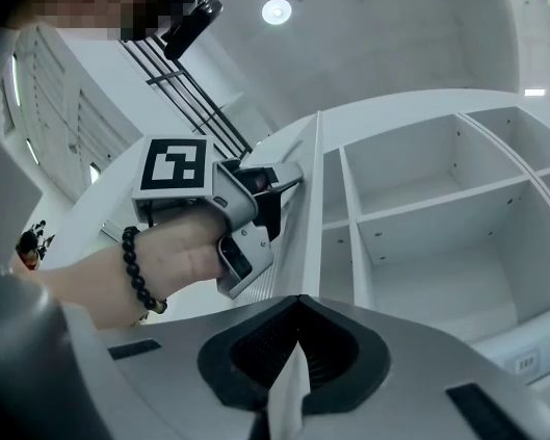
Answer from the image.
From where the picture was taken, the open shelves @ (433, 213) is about 200 mm away.
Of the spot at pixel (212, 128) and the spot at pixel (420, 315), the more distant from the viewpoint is the spot at pixel (212, 128).
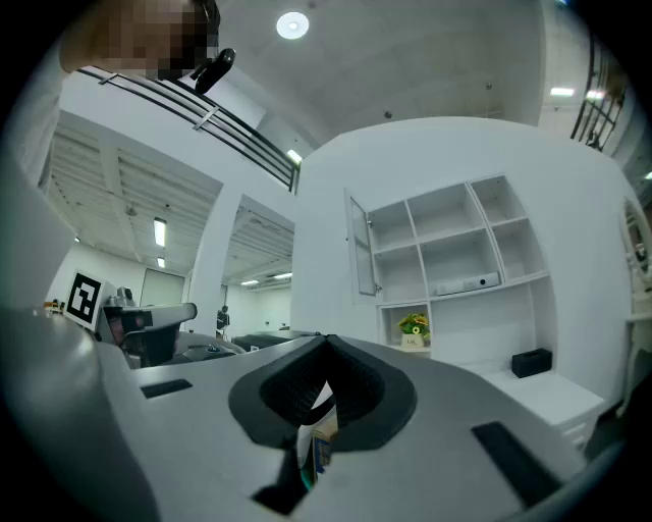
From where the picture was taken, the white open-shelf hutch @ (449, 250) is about 856 mm away.
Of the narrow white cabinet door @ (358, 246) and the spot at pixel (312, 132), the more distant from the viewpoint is the spot at pixel (312, 132).
